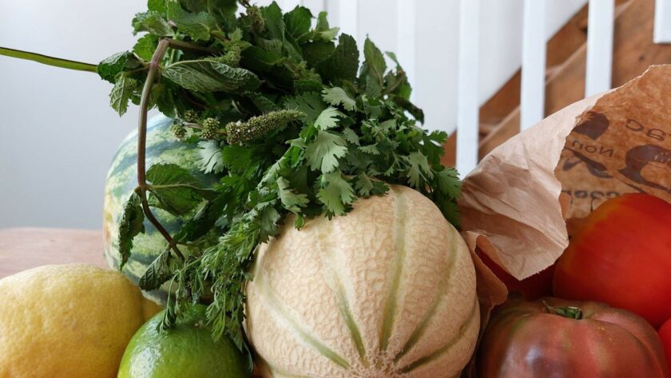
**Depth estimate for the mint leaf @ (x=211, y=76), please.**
About 20.8 inches.

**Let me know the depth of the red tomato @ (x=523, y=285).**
About 23.6 inches.

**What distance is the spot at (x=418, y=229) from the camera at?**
About 19.0 inches.

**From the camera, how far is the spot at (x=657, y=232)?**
About 21.9 inches.

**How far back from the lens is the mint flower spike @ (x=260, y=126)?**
About 19.6 inches.

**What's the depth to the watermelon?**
About 25.2 inches.

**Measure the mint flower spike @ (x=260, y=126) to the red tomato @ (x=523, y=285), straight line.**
About 8.7 inches.

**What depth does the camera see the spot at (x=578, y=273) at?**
About 22.2 inches.

